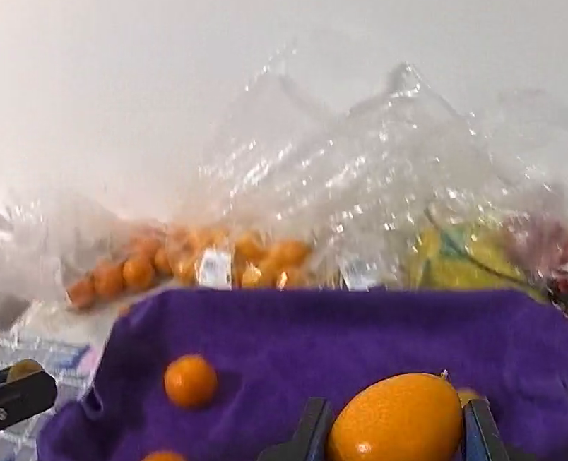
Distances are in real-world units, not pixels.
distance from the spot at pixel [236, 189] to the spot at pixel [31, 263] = 23 cm
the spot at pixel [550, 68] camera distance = 36 cm
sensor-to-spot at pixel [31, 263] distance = 40 cm
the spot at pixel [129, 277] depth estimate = 50 cm
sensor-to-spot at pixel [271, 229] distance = 45 cm
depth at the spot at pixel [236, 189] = 45 cm
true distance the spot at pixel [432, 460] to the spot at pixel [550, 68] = 42 cm
